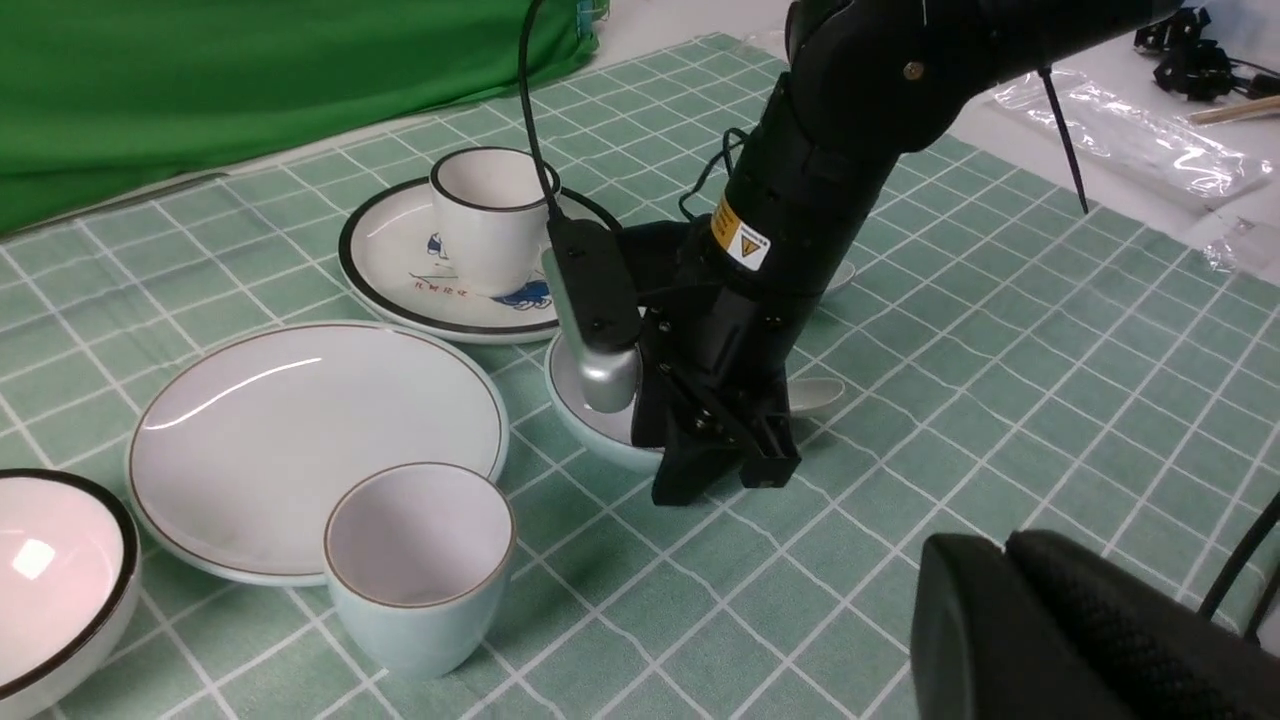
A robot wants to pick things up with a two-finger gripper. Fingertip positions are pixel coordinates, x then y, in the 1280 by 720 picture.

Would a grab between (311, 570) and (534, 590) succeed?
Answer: Yes

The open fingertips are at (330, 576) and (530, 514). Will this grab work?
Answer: No

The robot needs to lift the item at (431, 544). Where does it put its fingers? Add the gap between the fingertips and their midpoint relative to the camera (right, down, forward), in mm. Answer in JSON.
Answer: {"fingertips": [[315, 617], [522, 543]], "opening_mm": 86, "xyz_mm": [-89, 85, 369]}

